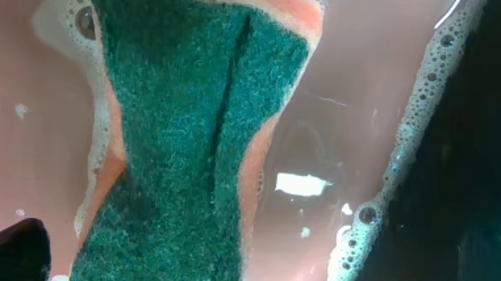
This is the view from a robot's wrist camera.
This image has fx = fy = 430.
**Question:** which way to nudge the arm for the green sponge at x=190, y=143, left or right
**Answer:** left

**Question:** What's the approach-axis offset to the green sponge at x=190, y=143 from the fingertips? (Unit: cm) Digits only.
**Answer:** 0.8

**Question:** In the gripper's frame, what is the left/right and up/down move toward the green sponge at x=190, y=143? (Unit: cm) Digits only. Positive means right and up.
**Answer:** (-1.4, 2.1)

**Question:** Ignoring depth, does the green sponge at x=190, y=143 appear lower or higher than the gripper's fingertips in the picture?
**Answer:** higher

